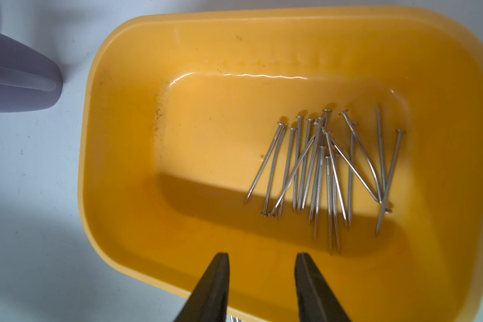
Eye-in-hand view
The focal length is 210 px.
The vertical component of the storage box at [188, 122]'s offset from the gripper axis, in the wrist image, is 1.7 centimeters up.
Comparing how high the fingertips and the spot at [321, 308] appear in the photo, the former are higher.
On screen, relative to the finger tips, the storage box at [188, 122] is higher.
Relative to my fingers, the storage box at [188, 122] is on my left.
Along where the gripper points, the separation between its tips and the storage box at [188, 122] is 12.3 centimeters.
